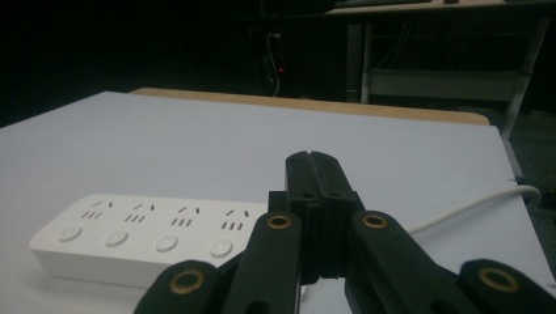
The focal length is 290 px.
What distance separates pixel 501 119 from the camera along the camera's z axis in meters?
1.676

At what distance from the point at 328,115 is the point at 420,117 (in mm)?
154

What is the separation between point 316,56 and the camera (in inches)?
78.89

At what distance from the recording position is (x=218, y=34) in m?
1.559

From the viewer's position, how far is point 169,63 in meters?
1.517

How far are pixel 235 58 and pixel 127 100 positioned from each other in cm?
110.6

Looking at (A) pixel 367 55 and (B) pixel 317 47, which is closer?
(A) pixel 367 55

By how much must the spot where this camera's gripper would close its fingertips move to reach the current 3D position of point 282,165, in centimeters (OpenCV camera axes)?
(-0.2, 0.1, 23.8)

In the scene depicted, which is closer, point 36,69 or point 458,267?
point 458,267

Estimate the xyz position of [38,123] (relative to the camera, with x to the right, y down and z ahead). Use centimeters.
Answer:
(-46.1, -6.6, 54.6)

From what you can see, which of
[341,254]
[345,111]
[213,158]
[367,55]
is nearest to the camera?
[341,254]

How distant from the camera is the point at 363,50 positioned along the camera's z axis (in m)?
1.819

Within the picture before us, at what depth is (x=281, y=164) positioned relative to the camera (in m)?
0.353

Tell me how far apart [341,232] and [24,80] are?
99.2 centimetres

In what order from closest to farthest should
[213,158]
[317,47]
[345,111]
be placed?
1. [213,158]
2. [345,111]
3. [317,47]

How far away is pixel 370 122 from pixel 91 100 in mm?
629

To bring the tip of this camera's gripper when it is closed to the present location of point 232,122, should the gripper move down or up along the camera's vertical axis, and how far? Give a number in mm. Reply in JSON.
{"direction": "up", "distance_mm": 68}

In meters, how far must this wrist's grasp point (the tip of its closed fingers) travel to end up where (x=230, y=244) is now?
0.110

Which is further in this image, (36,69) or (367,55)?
(367,55)

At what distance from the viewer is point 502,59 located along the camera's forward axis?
1.589 m

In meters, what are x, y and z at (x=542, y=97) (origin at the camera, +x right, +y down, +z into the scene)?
(1.666, -0.380, 1.776)

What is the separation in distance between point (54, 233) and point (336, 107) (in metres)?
0.467

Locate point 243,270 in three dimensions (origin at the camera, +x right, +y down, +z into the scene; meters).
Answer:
(-0.007, 0.022, 0.057)

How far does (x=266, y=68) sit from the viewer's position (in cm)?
205.4

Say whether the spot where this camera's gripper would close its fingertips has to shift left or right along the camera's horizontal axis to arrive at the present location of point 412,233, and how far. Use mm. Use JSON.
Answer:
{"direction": "right", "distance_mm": 94}

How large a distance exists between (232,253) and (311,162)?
4.62 inches

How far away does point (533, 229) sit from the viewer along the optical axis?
0.232 metres
